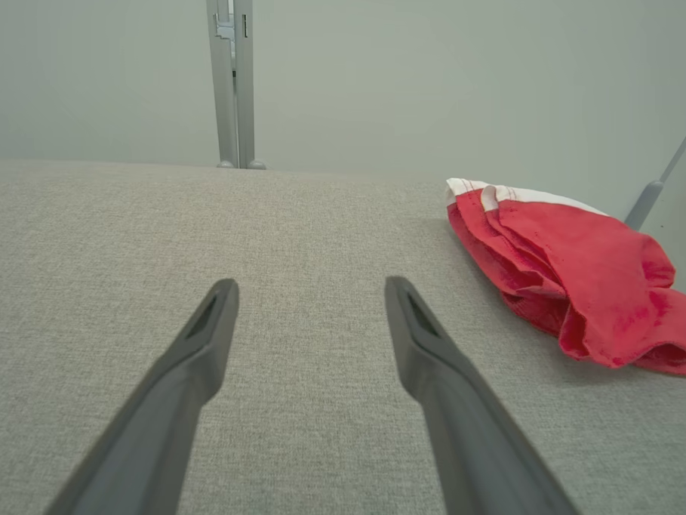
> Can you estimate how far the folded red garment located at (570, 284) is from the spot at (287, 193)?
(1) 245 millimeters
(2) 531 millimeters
1
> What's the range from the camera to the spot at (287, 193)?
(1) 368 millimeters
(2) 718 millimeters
1
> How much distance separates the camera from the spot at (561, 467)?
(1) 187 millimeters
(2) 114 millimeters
1
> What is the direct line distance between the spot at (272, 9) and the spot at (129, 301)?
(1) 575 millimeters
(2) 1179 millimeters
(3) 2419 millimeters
1
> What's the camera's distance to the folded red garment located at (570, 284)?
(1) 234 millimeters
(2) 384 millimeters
1
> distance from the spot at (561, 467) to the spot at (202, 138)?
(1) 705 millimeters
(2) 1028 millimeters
1
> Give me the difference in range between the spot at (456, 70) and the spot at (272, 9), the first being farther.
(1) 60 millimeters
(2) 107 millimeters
2
